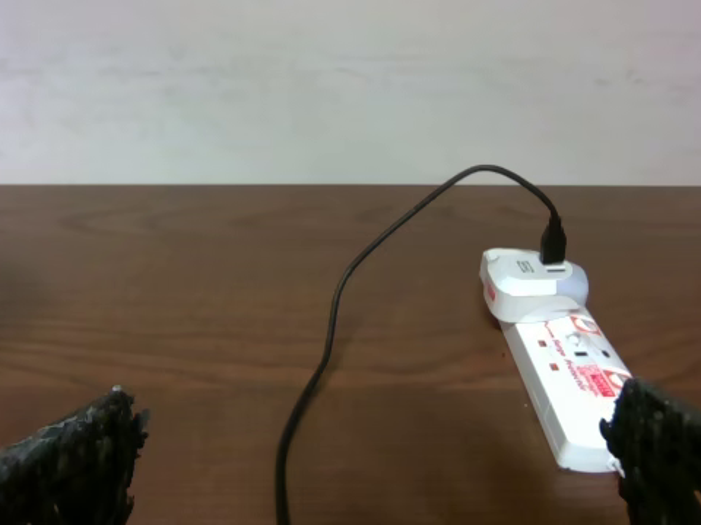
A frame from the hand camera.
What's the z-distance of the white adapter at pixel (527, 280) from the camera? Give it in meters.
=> Looking through the camera, the white adapter at pixel (527, 280) is about 0.325 meters away.
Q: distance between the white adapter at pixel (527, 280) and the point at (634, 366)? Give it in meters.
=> As the crow flies, the white adapter at pixel (527, 280) to the point at (634, 366) is 0.101 meters.
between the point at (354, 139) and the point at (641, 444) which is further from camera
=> Between the point at (641, 444) and the point at (354, 139), the one that lies farther from the camera is the point at (354, 139).
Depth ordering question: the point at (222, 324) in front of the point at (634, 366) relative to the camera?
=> no
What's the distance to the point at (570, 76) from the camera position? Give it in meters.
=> The range from the camera to the point at (570, 76) is 0.537 meters.
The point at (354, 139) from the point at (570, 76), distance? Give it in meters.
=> The straight-line distance between the point at (354, 139) and the point at (570, 76) is 0.262 meters.
